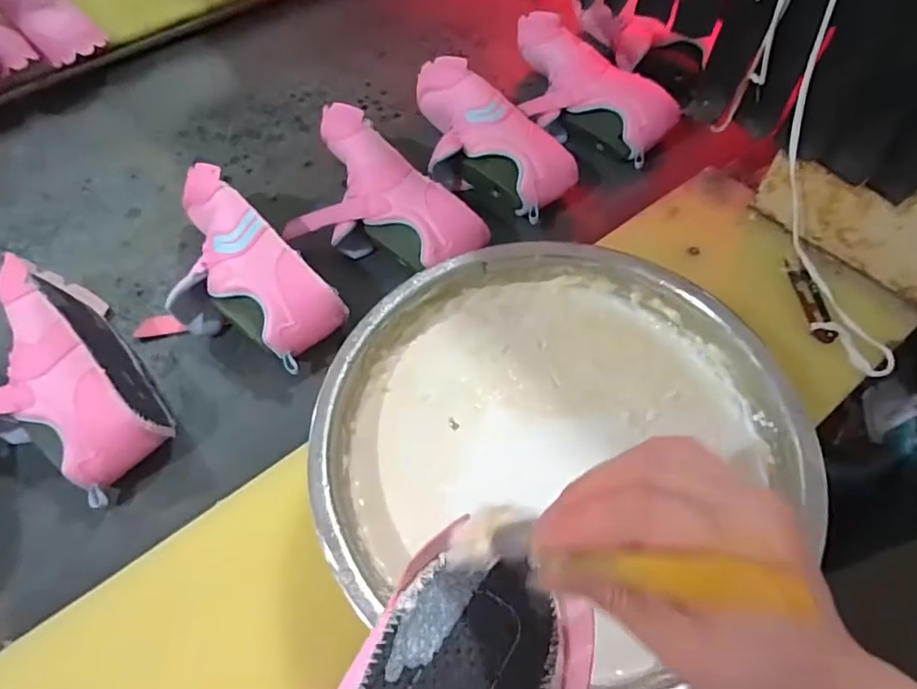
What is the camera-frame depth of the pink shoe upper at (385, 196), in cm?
65.5
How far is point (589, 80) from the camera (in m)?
0.72
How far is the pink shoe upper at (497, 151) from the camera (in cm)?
72.1
